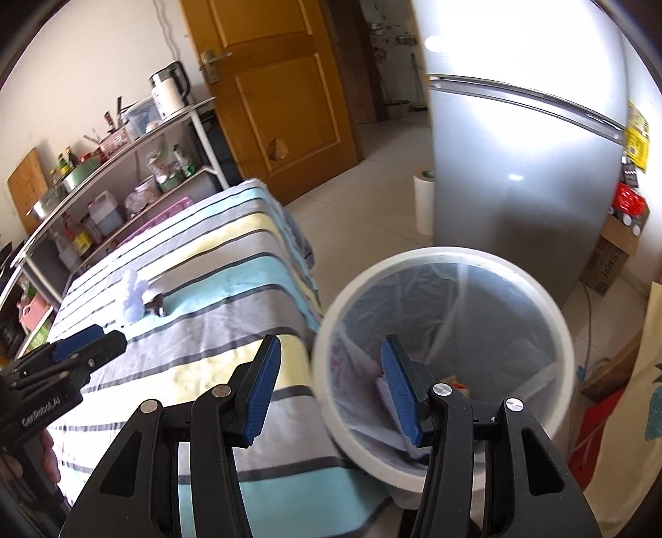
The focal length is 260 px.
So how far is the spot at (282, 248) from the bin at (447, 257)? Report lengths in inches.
about 7.8 inches

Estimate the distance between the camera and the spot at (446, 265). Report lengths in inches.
about 10.5 inches

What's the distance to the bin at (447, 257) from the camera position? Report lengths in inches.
about 10.3 inches

